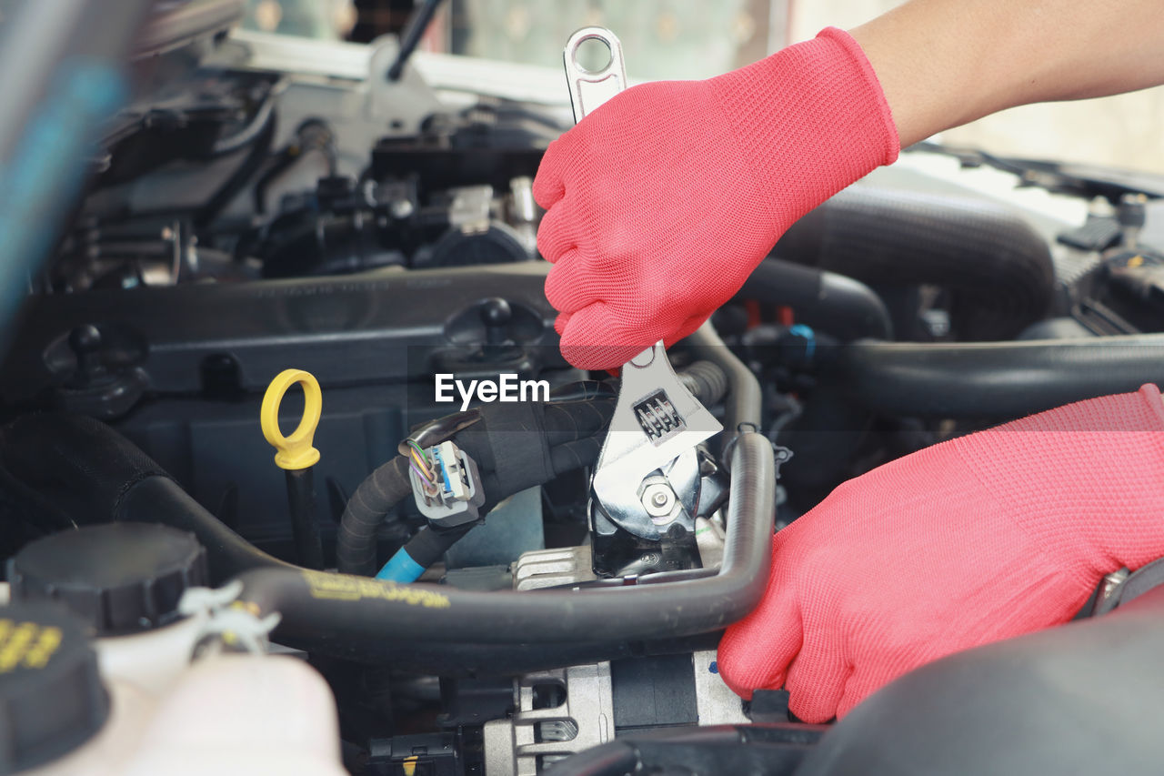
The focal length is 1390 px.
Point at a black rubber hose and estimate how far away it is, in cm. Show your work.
Location: (538, 610)
Edge pixels: (277, 629), (771, 559)
Size in the image = sqrt((771 - 277)^2 + (629 - 559)^2) = 499 px
Physical size: about 18.8 cm
Depth = focal length * physical size / size in the image = 1390 * 18.8 / 499 = 52.4 cm
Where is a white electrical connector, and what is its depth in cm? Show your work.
Location: (448, 486)
Edge pixels: (441, 443), (454, 524)
Size in the image = sqrt((454 - 441)^2 + (524 - 443)^2) = 82 px
Physical size: about 3.7 cm
Depth = focal length * physical size / size in the image = 1390 * 3.7 / 82 = 62.7 cm
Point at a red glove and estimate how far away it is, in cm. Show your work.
Location: (697, 189)
Edge pixels: (551, 301), (868, 63)
Size in the image = sqrt((868 - 551)^2 + (301 - 63)^2) = 396 px
Physical size: about 19.4 cm
Depth = focal length * physical size / size in the image = 1390 * 19.4 / 396 = 68.1 cm
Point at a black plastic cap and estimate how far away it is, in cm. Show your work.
Location: (111, 575)
Edge pixels: (8, 575), (208, 575)
Size in the image = 208 - 8 = 200 px
Physical size: about 6.6 cm
Depth = focal length * physical size / size in the image = 1390 * 6.6 / 200 = 45.9 cm
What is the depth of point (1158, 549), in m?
0.577
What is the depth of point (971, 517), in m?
0.592
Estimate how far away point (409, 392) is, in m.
0.775
